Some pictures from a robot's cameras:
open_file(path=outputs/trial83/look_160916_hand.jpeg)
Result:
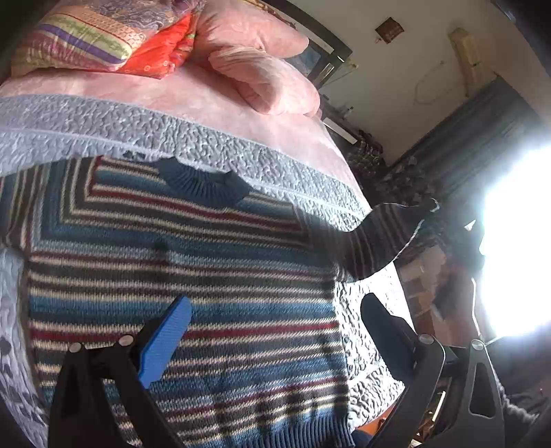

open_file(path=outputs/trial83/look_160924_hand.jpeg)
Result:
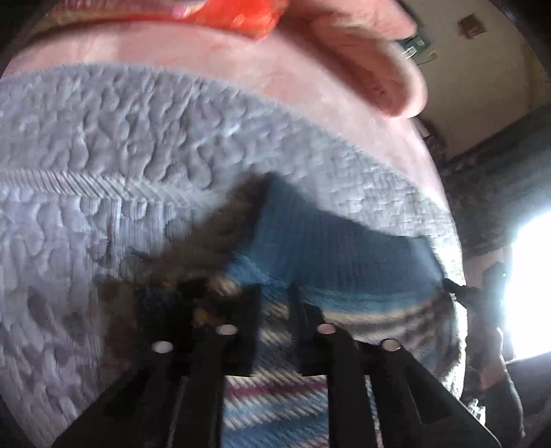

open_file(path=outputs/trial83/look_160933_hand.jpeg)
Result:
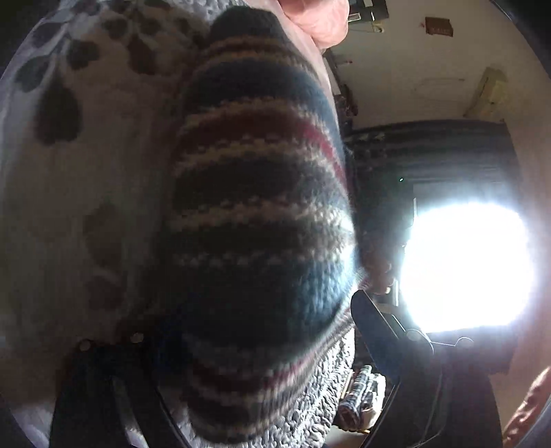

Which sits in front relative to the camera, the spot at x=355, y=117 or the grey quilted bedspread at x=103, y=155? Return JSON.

{"result": "grey quilted bedspread at x=103, y=155"}

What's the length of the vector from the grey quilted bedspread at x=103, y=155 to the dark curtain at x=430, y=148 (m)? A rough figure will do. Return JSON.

{"result_m": 2.45}

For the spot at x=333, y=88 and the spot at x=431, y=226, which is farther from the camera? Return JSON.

{"result": "spot at x=431, y=226"}

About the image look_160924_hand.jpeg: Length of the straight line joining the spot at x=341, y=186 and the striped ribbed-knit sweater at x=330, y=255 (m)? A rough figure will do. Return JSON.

{"result_m": 0.10}

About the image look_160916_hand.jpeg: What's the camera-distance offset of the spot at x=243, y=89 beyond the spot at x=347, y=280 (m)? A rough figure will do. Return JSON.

{"result_m": 0.16}

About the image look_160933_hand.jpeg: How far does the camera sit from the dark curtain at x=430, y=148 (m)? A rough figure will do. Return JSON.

{"result_m": 1.61}

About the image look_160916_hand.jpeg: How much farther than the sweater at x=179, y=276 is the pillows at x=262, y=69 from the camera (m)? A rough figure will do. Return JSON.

{"result_m": 0.30}

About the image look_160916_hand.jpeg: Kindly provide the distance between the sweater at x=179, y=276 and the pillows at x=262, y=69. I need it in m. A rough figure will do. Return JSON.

{"result_m": 0.70}

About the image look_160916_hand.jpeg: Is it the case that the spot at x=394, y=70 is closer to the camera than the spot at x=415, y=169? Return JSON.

{"result": true}

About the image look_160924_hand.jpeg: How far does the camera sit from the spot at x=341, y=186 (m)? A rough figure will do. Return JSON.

{"result_m": 0.24}

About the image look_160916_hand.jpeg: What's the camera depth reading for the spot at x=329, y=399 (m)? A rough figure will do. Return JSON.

{"result_m": 0.29}

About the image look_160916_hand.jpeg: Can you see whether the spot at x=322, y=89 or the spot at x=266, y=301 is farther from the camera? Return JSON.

{"result": "spot at x=322, y=89"}

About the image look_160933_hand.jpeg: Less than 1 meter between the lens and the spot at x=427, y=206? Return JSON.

{"result": false}

